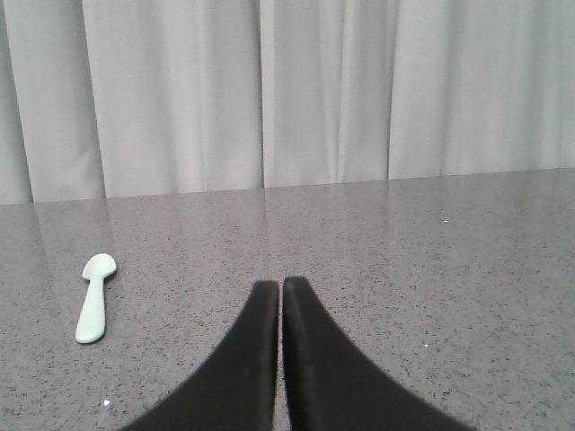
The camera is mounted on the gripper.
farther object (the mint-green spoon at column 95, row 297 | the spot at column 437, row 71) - the spot at column 437, row 71
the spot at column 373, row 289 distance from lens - 42.4 cm
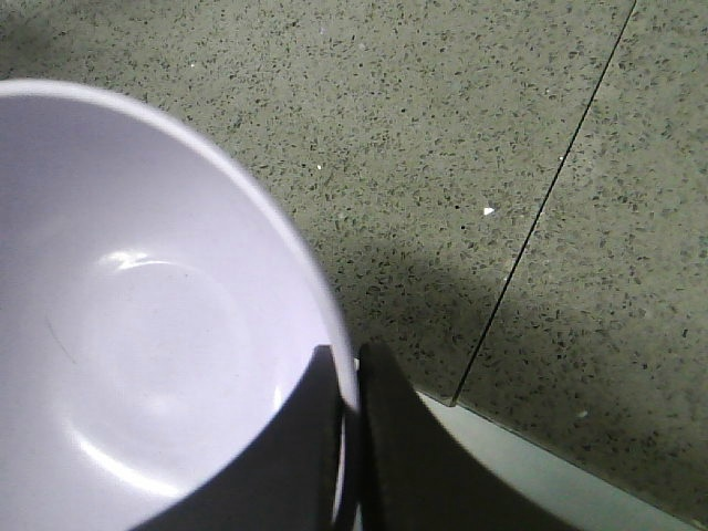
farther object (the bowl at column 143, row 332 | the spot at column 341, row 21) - the spot at column 341, row 21
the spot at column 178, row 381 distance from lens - 15.6 cm
